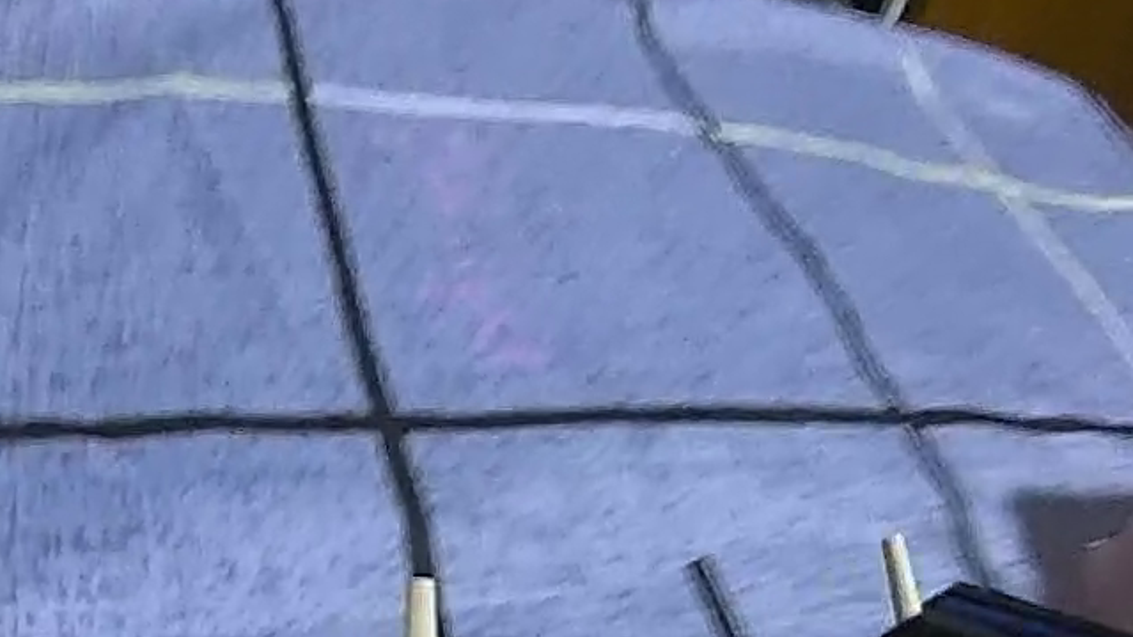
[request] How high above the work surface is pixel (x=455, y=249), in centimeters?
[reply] 0.0
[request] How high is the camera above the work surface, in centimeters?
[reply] 20.0
